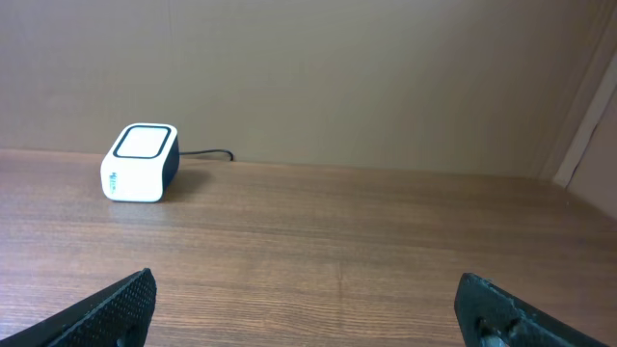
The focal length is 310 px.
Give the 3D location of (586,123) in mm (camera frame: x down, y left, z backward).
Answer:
(-93, -538, -593)

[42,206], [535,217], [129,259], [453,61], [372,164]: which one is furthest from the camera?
[372,164]

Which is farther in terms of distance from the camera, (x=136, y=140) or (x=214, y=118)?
(x=214, y=118)

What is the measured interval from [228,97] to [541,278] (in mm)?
551

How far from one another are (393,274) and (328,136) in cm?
32.1

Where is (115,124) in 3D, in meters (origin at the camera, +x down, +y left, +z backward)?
(-0.093, 0.373, -0.608)

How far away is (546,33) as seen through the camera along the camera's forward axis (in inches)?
21.17

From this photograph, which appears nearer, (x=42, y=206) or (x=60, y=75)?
(x=42, y=206)

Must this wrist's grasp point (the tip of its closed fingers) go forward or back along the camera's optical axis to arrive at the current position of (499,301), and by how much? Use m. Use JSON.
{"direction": "back", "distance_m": 0.021}

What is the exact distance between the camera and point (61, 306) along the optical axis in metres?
0.30

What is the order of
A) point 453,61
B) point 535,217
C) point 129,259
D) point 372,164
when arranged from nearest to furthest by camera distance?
point 129,259
point 535,217
point 453,61
point 372,164

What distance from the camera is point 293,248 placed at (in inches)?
15.69

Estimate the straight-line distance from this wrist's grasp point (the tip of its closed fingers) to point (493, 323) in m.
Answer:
0.05

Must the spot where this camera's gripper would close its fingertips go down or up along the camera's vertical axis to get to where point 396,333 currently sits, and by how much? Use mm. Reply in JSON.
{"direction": "down", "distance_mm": 117}

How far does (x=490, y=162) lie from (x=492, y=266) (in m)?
0.32

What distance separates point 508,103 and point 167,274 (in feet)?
2.10

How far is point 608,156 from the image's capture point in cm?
55.3

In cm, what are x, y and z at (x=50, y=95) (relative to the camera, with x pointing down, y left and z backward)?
(-14.4, 48.0, -58.3)

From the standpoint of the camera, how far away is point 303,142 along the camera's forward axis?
2.046ft

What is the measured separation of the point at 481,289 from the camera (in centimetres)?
8.2

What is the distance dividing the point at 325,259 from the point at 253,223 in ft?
0.40

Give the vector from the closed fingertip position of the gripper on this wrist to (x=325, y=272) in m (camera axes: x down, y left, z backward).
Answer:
(0.081, -0.023, -0.267)

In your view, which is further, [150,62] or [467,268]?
[150,62]

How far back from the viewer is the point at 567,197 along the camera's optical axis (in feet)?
1.91

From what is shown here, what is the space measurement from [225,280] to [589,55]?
710 mm

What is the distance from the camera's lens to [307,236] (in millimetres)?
422

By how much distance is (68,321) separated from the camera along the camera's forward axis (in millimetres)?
63
